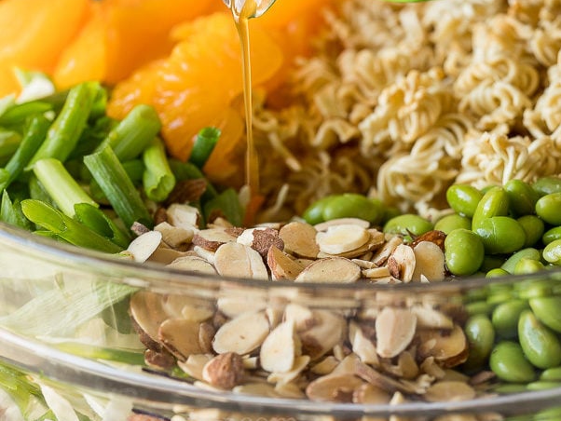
Measured along its longest side, the edamame bean at (345, 209) is about 18 millimetres.
From the sliced almond at (331, 271) to the chopped green onion at (66, 227) it is 58 millimetres.
